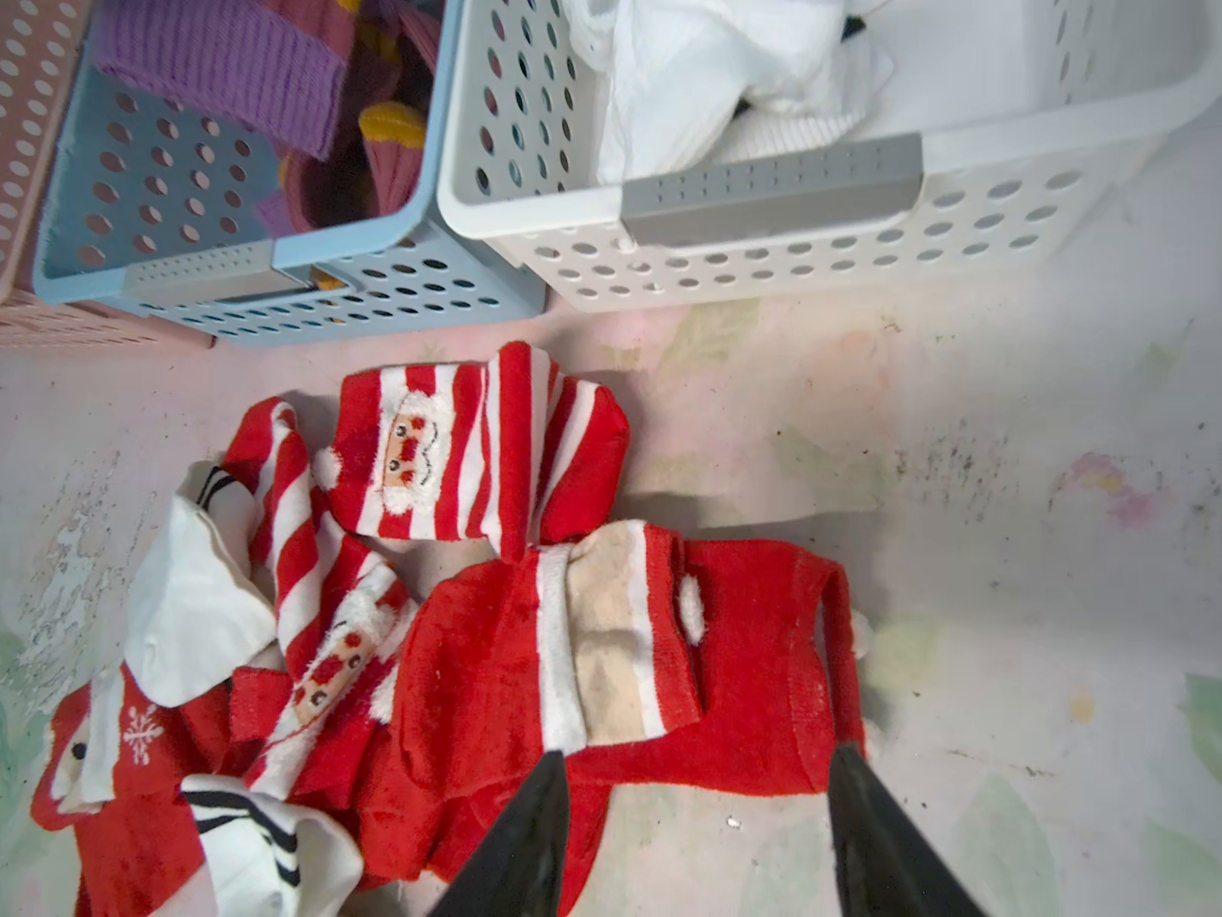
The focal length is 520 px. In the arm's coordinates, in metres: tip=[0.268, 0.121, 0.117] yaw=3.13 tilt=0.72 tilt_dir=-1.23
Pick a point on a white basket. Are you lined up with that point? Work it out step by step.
White basket: at (1012, 100)
Going straight down, the gripper lands at: (764, 682)
Error right in the image ≈ 0.102 m
Error up in the image ≈ 0.211 m
Image right, in the arm's axes = (cos(yaw), sin(yaw)) = (cos(3.13), sin(3.13)) = (-1.000, 0.012)
Image up, in the arm's axes = (-sin(yaw), cos(yaw)) = (-0.012, -1.000)
Move = error right × image right + error up × image up = 0.102 × (-1.000, 0.012) + 0.211 × (-0.012, -1.000) = (-0.105, -0.210) m
Target = tip + move = (0.268, 0.121) + (-0.105, -0.210) = (0.163, -0.089) m
Length of the move = √((-0.105)² + (-0.210)²) = 0.235 m
Lined up (within 0.02 m)? 0.235 ≥ 0.02, so no
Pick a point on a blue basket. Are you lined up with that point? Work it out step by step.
Blue basket: at (152, 221)
Going straight down, the gripper lands at: (764, 682)
Error right in the image ≈ -0.296 m
Error up in the image ≈ 0.197 m
Image right, in the arm's axes = (cos(yaw), sin(yaw)) = (cos(3.13), sin(3.13)) = (-1.000, 0.012)
Image up, in the arm's axes = (-sin(yaw), cos(yaw)) = (-0.012, -1.000)
Move = error right × image right + error up × image up = -0.296 × (-1.000, 0.012) + 0.197 × (-0.012, -1.000) = (0.294, -0.201) m
Target = tip + move = (0.268, 0.121) + (0.294, -0.201) = (0.562, -0.080) m
Length of the move = √(0.294² + (-0.201)²) = 0.356 m
Lined up (within 0.02 m)? 0.356 ≥ 0.02, so no
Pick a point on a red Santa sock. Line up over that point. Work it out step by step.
Red Santa sock: at (467, 450)
Going straight down, the gripper lands at: (764, 682)
Error right in the image ≈ -0.134 m
Error up in the image ≈ 0.087 m
Image right, in the arm's axes = (cos(yaw), sin(yaw)) = (cos(3.13), sin(3.13)) = (-1.000, 0.012)
Image up, in the arm's axes = (-sin(yaw), cos(yaw)) = (-0.012, -1.000)
Move = error right × image right + error up × image up = -0.134 × (-1.000, 0.012) + 0.087 × (-0.012, -1.000) = (0.133, -0.089) m
Target = tip + move = (0.268, 0.121) + (0.133, -0.089) = (0.401, 0.032) m
Length of the move = √(0.133² + (-0.089)²) = 0.160 m
Already lined up (within 0.02 m)? 0.160 ≥ 0.02, so no
